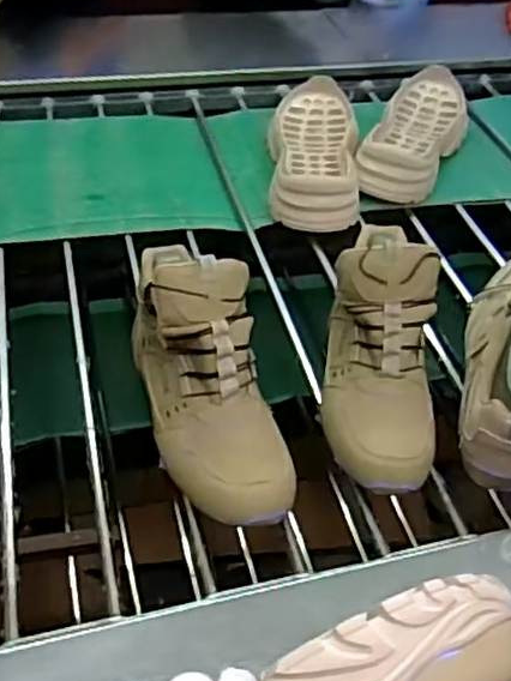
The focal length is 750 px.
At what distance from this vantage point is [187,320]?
22.89 inches

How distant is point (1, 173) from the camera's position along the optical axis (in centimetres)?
92.5

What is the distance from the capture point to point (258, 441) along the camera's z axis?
589mm

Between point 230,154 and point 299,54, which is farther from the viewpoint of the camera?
point 299,54

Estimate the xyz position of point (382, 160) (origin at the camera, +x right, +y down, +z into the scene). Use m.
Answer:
(0.158, -0.225, 0.941)

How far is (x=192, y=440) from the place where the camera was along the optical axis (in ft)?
1.950

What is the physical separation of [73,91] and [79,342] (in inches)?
20.46

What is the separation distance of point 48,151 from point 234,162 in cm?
23.8

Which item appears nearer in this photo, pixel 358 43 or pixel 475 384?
pixel 475 384

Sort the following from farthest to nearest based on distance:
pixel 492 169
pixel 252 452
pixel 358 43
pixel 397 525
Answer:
pixel 358 43 → pixel 492 169 → pixel 397 525 → pixel 252 452

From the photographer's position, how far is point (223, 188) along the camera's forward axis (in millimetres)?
946

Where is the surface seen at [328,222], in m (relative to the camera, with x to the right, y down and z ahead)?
(0.085, -0.139, 0.885)

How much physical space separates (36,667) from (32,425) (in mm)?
574

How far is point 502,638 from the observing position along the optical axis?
0.407m

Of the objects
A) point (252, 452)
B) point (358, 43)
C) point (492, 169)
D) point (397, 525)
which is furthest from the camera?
point (358, 43)

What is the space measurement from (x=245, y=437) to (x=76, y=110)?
0.662 metres

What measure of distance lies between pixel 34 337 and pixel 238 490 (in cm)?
55.5

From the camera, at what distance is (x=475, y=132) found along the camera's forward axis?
111.5 centimetres

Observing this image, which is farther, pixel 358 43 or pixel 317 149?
pixel 358 43

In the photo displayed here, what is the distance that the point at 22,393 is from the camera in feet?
3.331

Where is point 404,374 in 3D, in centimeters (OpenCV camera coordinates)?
(12.6, 2.9, 63.5)

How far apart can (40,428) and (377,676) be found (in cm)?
74.5

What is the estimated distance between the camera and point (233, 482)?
1.861 feet
